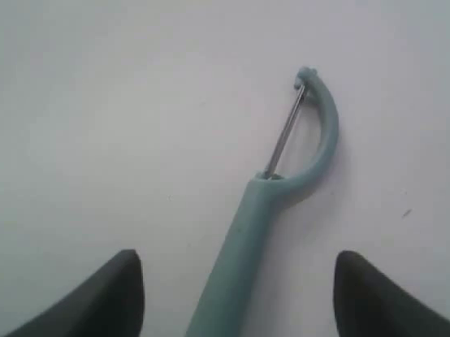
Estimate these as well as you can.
[request] Are my fingertips within 10 centimetres of the peeler located at [220, 332]? Return JSON.
[reply] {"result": true}
